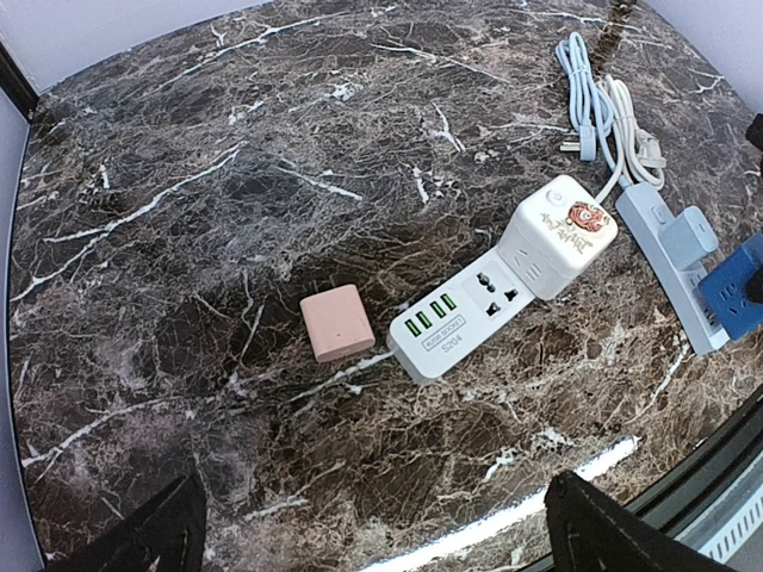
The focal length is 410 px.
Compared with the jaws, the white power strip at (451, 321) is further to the right in the image.
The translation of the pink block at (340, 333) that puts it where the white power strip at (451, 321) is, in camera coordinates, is 7 cm right, 1 cm up and 0 cm forward.
